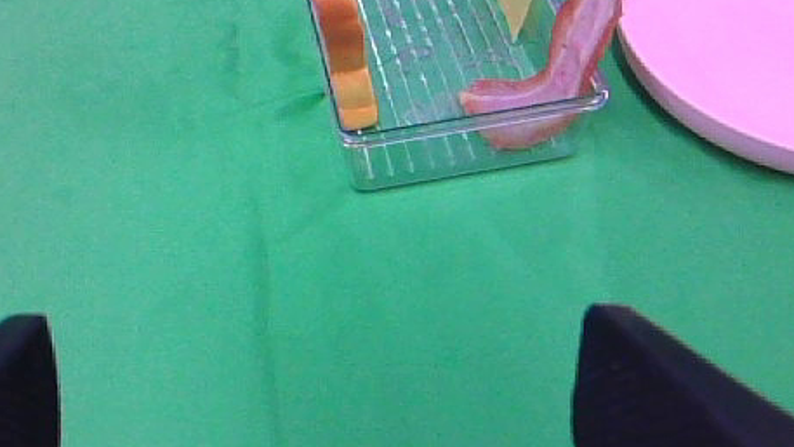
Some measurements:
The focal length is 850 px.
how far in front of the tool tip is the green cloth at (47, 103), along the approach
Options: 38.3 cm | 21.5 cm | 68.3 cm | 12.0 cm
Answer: 38.3 cm
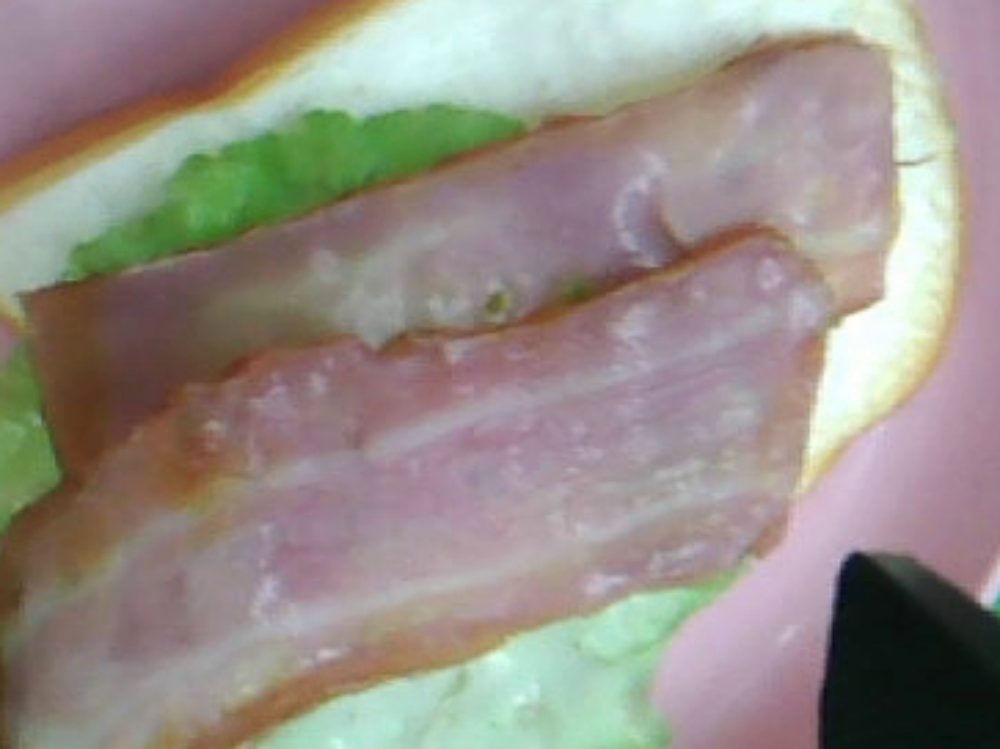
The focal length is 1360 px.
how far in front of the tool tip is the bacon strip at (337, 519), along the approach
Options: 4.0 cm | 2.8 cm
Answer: 4.0 cm
